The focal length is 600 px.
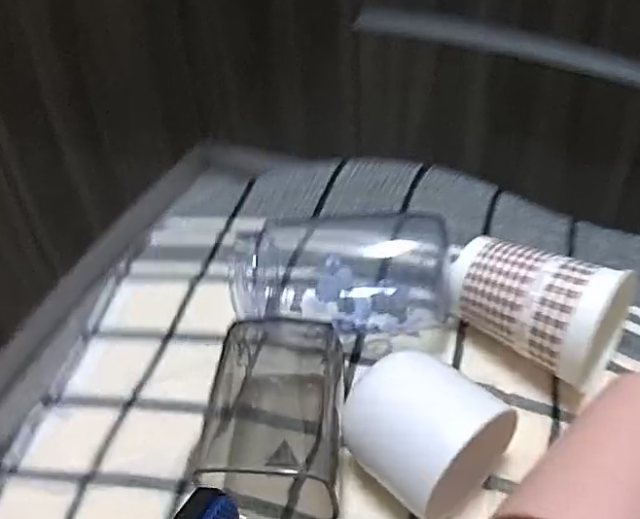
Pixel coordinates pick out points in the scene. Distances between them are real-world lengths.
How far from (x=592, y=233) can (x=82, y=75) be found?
864mm

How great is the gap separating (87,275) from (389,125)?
625 millimetres

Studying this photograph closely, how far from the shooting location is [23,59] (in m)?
0.82

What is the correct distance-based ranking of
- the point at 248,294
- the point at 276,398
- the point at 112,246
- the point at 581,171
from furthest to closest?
the point at 112,246 > the point at 581,171 > the point at 248,294 > the point at 276,398

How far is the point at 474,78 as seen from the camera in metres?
0.89

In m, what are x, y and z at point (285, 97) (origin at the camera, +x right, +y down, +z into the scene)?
(-0.073, -0.302, 1.103)

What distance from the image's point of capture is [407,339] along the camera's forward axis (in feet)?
1.17

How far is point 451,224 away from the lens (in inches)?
16.91

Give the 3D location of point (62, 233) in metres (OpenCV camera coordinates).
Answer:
(-0.466, -0.055, 1.007)

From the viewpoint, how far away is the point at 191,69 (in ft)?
3.85

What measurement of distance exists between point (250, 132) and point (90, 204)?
354 millimetres

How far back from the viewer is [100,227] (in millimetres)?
1098

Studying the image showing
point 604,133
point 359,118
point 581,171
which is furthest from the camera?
point 359,118

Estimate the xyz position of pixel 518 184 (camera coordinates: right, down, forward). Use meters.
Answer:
(0.329, -0.131, 0.965)

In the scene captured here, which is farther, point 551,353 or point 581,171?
point 581,171

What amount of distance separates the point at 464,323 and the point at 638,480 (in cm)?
16.7

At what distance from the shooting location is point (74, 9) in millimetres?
867

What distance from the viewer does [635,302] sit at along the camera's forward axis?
356 mm

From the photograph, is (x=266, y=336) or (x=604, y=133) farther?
(x=604, y=133)

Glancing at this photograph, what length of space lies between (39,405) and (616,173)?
2.775 ft

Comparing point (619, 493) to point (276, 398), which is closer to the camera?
point (619, 493)

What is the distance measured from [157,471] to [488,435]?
0.18 m

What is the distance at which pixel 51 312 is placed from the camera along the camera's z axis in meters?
1.02
